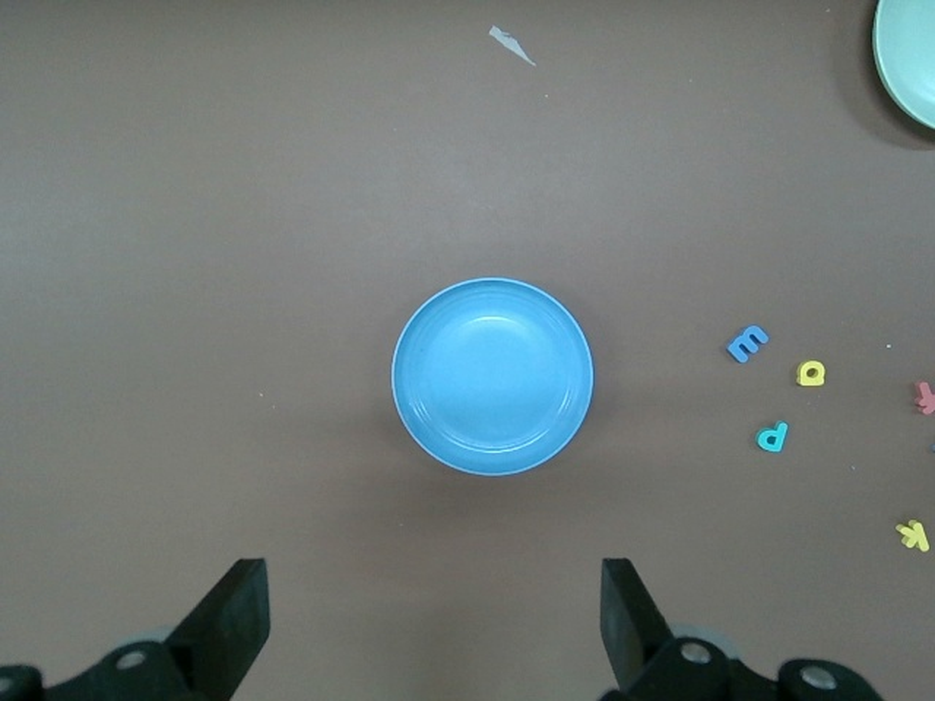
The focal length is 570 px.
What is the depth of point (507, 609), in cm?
61.1
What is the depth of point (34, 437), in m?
0.60
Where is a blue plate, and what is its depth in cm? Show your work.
Location: (491, 361)
Edge pixels: (392, 377), (592, 377)
Size in the image = 592 - 392 = 200 px
Physical size ≈ 19.6 cm
Distance = focal length · physical size / size in the image = 570 · 19.6 / 200 = 55.9 cm
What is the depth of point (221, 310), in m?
0.58
